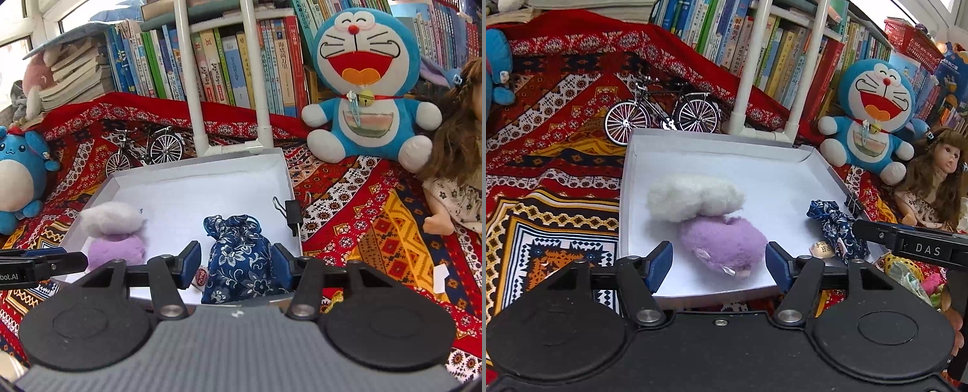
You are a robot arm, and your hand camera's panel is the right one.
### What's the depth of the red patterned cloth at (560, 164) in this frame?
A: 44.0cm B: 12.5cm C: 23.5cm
C

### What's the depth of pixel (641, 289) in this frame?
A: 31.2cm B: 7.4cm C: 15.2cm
B

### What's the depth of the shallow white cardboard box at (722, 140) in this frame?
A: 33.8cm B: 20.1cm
A

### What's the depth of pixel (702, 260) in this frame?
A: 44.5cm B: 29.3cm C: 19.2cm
C

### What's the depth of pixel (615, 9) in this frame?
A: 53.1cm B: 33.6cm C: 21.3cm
C

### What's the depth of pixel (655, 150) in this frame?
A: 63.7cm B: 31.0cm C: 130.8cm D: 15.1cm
B

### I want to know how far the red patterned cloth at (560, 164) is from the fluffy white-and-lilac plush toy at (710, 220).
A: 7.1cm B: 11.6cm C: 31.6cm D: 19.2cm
D

